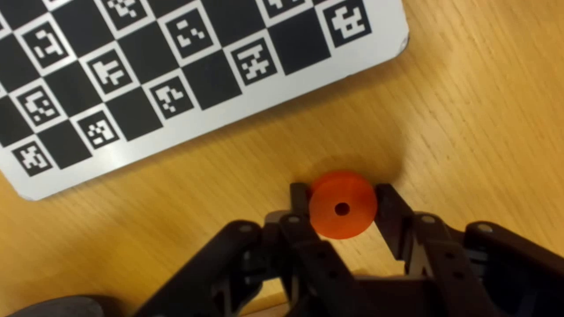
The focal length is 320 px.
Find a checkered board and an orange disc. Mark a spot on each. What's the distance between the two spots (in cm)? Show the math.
Checkered board: pixel (132, 74), depth ≈ 13.9 cm
Orange disc: pixel (343, 203), depth ≈ 16.4 cm
Difference across the image ≈ 11.2 cm
Depth difference = 16.4 - 13.9 = 2.5 cm
Distance = √(difference across the image² + depth difference²) = √(11.2² + 2.5²) = 11.5 cm
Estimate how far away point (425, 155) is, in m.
0.16
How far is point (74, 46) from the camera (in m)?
0.14
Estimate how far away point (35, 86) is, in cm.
14.5
